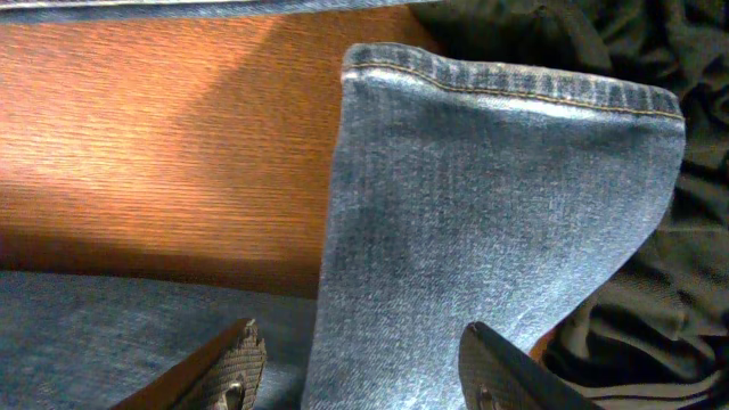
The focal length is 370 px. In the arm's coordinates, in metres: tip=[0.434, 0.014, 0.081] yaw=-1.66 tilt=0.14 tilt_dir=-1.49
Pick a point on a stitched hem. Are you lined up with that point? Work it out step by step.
Stitched hem: pixel (590, 91)
Where the gripper would land: (347, 261)
Error right in the image ≈ 0.096 m
Error up in the image ≈ 0.054 m
Image right, in the arm's axes = (cos(yaw), sin(yaw)) = (cos(-1.66), sin(-1.66)) = (-0.089, -0.996)
Image up, in the arm's axes = (-sin(yaw), cos(yaw)) = (0.996, -0.089)
Move = error right × image right + error up × image up = 0.096 × (-0.089, -0.996) + 0.054 × (0.996, -0.089) = (0.045, -0.100) m
Goal = tip + move = (0.434, 0.014) + (0.045, -0.100) = (0.479, -0.086) m
Distance to move = √(0.045² + (-0.100)²) = 0.110 m
Lined up (within 0.02 m)? 0.110 ≥ 0.02, so no
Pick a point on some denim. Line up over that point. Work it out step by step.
Denim: pixel (505, 170)
Where the gripper would land: (347, 261)
Error right in the image ≈ 0.060 m
Error up in the image ≈ 0.027 m
Image right, in the arm's axes = (cos(yaw), sin(yaw)) = (cos(-1.66), sin(-1.66)) = (-0.089, -0.996)
Image up, in the arm's axes = (-sin(yaw), cos(yaw)) = (0.996, -0.089)
Move = error right × image right + error up × image up = 0.060 × (-0.089, -0.996) + 0.027 × (0.996, -0.089) = (0.022, -0.062) m
Goal = tip + move = (0.434, 0.014) + (0.022, -0.062) = (0.456, -0.048) m
Distance to move = √(0.022² + (-0.062)²) = 0.066 m
Already lined up (within 0.02 m)? 0.066 ≥ 0.02, so no
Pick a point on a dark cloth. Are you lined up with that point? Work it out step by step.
Dark cloth: pixel (641, 336)
Where the gripper would land: (347, 261)
Error right in the image ≈ 0.163 m
Error up in the image ≈ -0.077 m
Image right, in the arm's axes = (cos(yaw), sin(yaw)) = (cos(-1.66), sin(-1.66)) = (-0.089, -0.996)
Image up, in the arm's axes = (-sin(yaw), cos(yaw)) = (0.996, -0.089)
Move = error right × image right + error up × image up = 0.163 × (-0.089, -0.996) + (-0.077) × (0.996, -0.089) = (-0.091, -0.155) m
Goal = tip + move = (0.434, 0.014) + (-0.091, -0.155) = (0.343, -0.141) m
Distance to move = √((-0.091)² + (-0.155)²) = 0.180 m
Lined up (within 0.02 m)? 0.180 ≥ 0.02, so no
